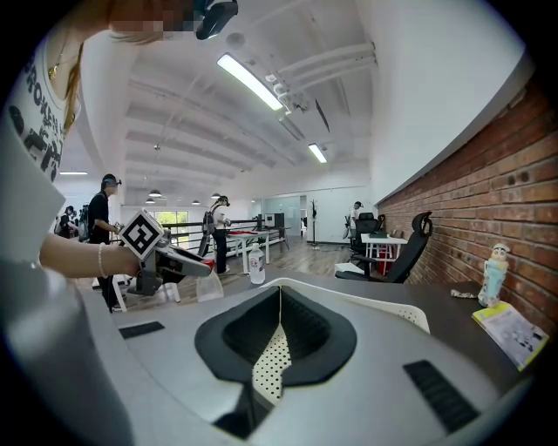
The camera is separated from the surface at [374, 230] by 266 cm.
Going straight from the surface at [267, 282] to the surface at [287, 186] covers 523 cm.
The camera's distance to the surface at [391, 168] comes out to 144 cm.
The camera sees the surface at [373, 201] at a depth of 357 cm.
The photo places the surface at [263, 270] at a depth of 63 cm.
Measured from the camera, the surface at [307, 228] is 513 cm away.
The surface at [287, 186] appears at a camera distance of 552 cm.
The depth at the surface at [267, 282] is 62 cm.
